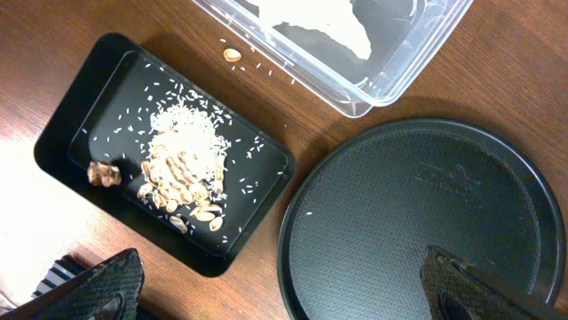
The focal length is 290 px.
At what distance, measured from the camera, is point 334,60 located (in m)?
0.360

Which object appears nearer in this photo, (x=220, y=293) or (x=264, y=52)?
(x=264, y=52)

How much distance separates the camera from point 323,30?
13.47 inches

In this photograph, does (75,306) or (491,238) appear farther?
(491,238)

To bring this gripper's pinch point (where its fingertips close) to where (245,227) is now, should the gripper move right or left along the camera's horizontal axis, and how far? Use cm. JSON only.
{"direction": "left", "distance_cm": 5.2}

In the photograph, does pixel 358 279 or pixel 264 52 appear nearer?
pixel 264 52

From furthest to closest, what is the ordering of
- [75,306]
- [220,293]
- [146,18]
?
[220,293] → [146,18] → [75,306]

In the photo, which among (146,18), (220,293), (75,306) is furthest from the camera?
(220,293)

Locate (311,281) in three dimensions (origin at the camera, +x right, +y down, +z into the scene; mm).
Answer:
(36, 163, 391)

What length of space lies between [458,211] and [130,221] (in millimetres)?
423

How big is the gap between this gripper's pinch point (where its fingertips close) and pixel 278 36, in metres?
0.252

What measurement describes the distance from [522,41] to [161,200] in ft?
1.664

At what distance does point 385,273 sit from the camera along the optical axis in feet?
1.275

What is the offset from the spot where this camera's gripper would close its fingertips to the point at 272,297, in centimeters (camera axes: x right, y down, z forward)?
(-1.6, 15.4, 30.0)

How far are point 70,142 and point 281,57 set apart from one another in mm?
296

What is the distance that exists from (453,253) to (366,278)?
0.121 m

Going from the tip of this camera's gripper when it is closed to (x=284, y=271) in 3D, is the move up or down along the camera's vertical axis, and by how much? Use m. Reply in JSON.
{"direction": "down", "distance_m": 0.113}

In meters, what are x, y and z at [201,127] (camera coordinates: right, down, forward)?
(-0.108, -0.043, 0.369)

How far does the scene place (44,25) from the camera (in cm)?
36.2

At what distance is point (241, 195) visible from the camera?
37.9 centimetres

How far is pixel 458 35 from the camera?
36.2cm

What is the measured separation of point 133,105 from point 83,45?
0.321 ft

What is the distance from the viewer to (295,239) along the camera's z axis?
0.385 m

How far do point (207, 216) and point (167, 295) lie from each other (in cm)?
13.0

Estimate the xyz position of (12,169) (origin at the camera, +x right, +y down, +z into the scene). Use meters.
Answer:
(-0.362, 0.011, 0.379)

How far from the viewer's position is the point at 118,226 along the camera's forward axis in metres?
0.385

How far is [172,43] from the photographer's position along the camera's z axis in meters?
0.363
